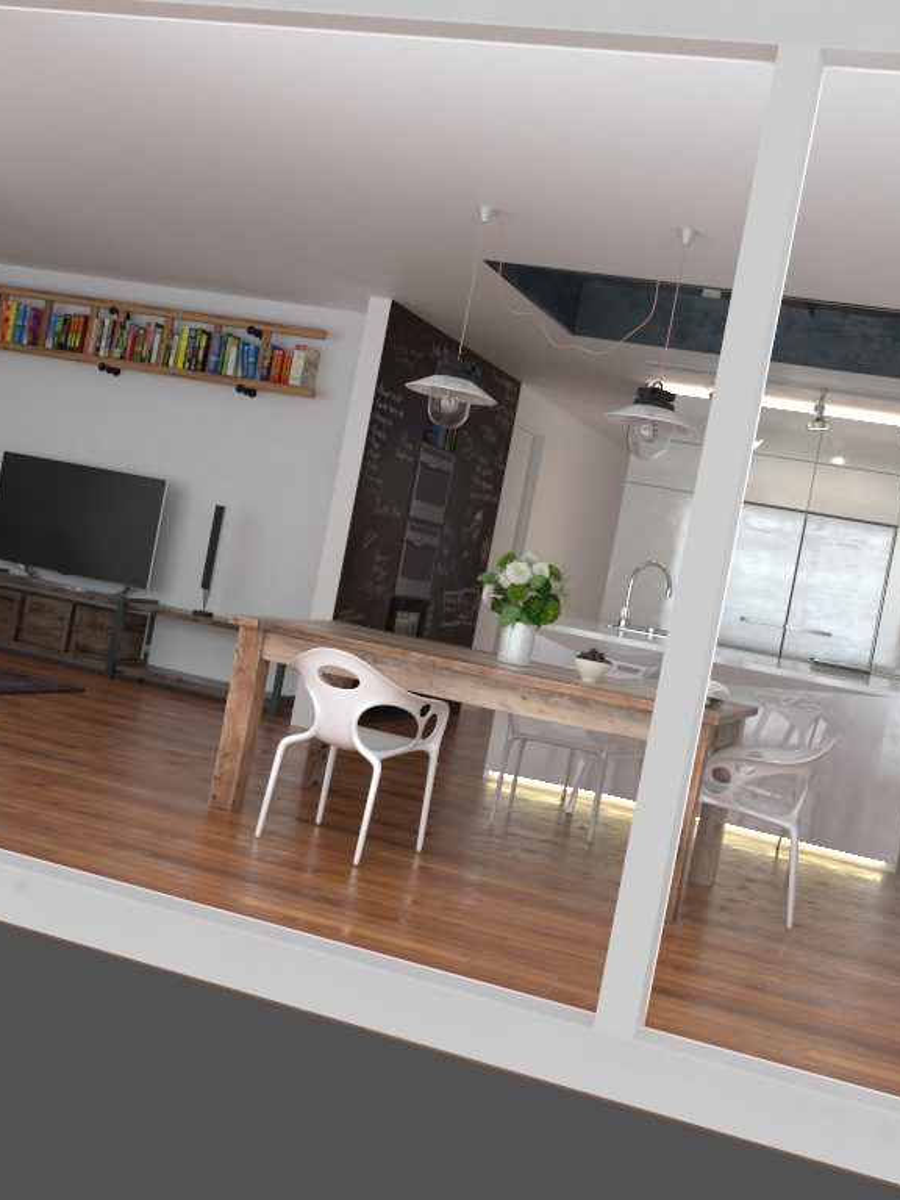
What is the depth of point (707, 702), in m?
5.128
